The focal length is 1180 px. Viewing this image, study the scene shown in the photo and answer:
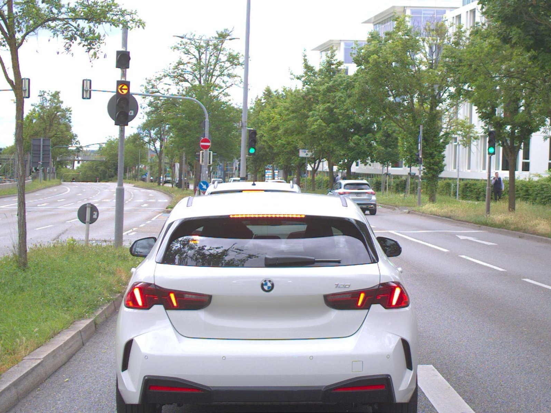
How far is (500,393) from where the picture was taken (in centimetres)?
880

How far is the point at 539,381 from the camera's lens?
9.36m

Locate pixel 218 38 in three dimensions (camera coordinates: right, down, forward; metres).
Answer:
(-3.76, -10.99, 77.57)

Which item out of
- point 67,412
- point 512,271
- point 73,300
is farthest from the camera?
point 512,271

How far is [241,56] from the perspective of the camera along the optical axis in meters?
77.6

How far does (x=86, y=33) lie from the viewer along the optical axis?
15365 mm

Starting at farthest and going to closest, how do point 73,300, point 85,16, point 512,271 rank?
point 512,271 > point 85,16 > point 73,300

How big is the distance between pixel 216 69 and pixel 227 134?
9827 millimetres

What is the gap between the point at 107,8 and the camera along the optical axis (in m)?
15.4

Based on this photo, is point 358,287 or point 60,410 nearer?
point 358,287

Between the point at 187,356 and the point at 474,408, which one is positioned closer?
the point at 187,356

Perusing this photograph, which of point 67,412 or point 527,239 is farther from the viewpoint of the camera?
point 527,239

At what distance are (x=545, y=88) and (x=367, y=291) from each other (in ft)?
116

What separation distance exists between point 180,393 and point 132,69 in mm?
16531

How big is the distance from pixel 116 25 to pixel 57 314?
568 cm

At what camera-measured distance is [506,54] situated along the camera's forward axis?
38605 mm

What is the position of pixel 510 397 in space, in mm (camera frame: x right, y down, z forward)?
(1719, 1389, 8616)

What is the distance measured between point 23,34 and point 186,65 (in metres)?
64.1

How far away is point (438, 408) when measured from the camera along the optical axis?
8.13 m

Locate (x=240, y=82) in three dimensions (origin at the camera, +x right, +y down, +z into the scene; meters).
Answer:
(-2.33, -8.27, 79.30)

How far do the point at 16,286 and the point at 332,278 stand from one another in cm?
840

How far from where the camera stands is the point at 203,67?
249 feet

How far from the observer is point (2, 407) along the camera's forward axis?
24.8 ft
